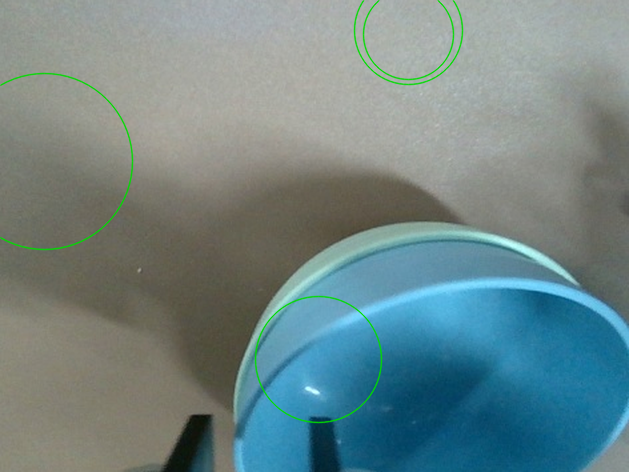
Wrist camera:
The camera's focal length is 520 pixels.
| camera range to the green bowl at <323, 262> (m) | 0.175 |
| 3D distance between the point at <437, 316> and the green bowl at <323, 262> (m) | 0.059 |
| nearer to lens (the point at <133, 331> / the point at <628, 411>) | point at <628, 411> |
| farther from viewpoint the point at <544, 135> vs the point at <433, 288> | point at <544, 135> |
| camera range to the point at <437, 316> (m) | 0.205 |
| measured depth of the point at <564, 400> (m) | 0.189 |
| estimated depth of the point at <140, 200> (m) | 0.198 |
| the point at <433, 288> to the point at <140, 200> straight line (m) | 0.119 |
